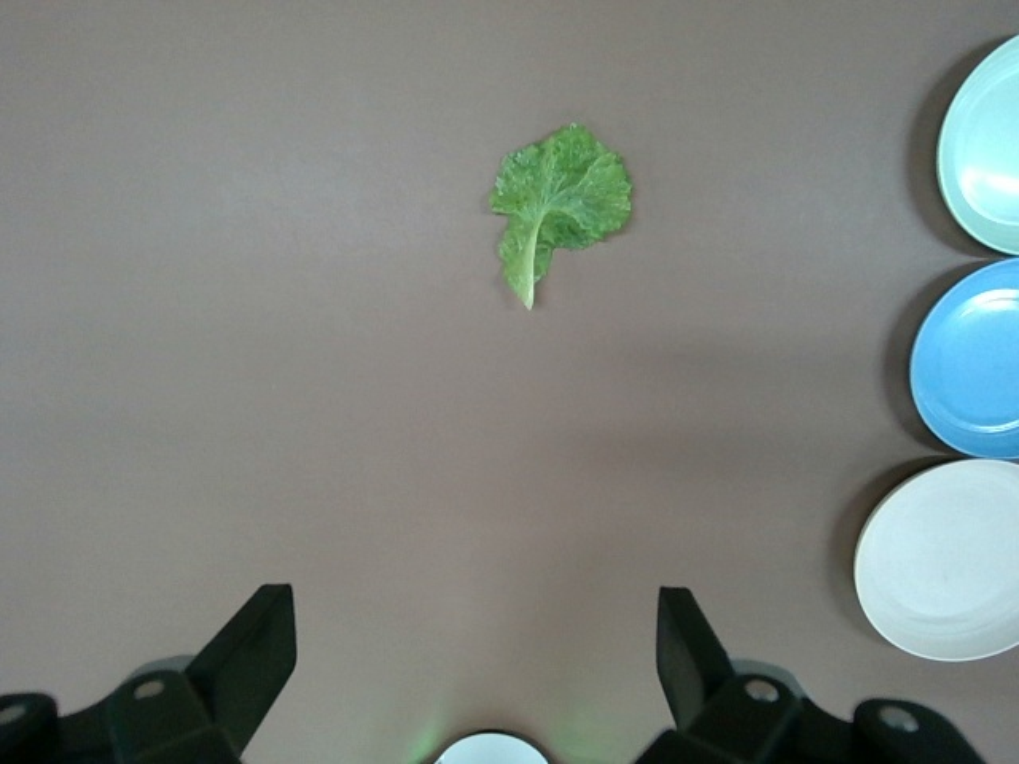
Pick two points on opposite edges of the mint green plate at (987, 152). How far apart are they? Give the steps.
Real span ~ 15.4 cm
Edges: (977, 64), (977, 241)
Span in the image = 241 - 64 = 177 px
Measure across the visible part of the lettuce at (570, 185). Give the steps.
Real span ~ 13.7 cm
Edges: (499, 248), (610, 151)
Span in the image = sqrt((610 - 499)**2 + (248 - 151)**2) = 147 px
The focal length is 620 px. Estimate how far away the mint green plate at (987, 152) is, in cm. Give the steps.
Depth = focal length * real span / span in the image = 620 * 15.4 / 177 = 53.9 cm
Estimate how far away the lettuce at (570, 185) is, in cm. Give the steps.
Depth = focal length * real span / span in the image = 620 * 13.7 / 147 = 57.8 cm
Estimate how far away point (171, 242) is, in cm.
61.3
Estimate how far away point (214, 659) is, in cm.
11.6
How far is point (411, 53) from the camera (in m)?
0.572
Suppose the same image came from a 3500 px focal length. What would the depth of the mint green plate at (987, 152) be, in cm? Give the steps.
Depth = focal length * real span / span in the image = 3500 * 15.4 / 177 = 304.5 cm
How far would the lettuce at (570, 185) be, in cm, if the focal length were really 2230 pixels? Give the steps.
Depth = focal length * real span / span in the image = 2230 * 13.7 / 147 = 207.8 cm
